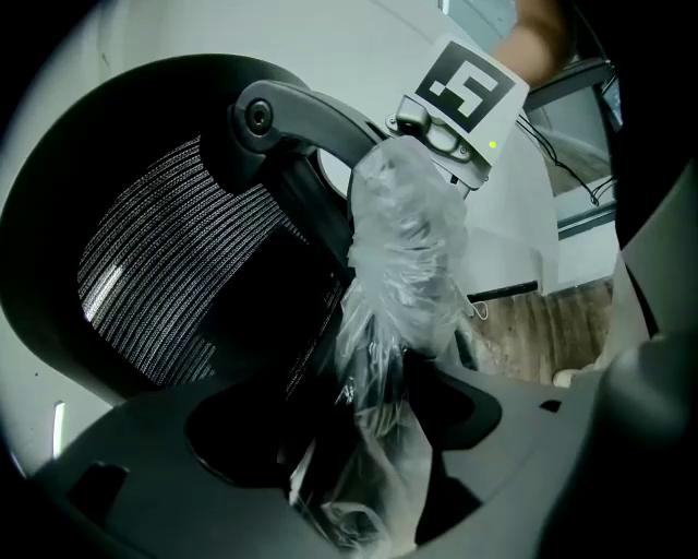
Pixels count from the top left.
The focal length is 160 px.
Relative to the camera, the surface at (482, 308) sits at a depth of 37 in.
